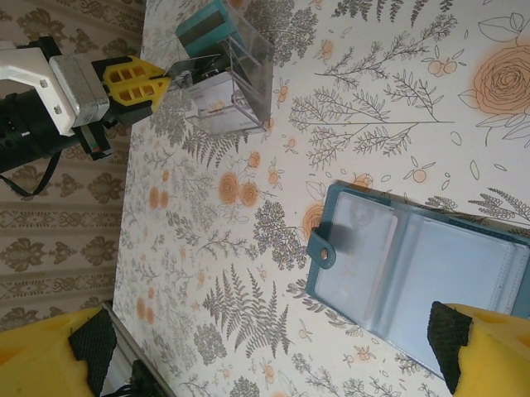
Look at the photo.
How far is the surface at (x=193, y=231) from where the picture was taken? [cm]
The surface at (x=193, y=231) sits about 45.7 centimeters away.
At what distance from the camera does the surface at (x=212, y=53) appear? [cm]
I'd say 34.4 centimeters.
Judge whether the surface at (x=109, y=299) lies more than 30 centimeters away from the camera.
yes
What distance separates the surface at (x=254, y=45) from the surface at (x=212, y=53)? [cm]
My estimate is 4.5 centimeters.
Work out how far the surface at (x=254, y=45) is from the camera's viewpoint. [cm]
Roughly 33.8 centimeters from the viewpoint.
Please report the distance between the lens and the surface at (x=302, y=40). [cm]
About 32.0 centimeters from the camera.
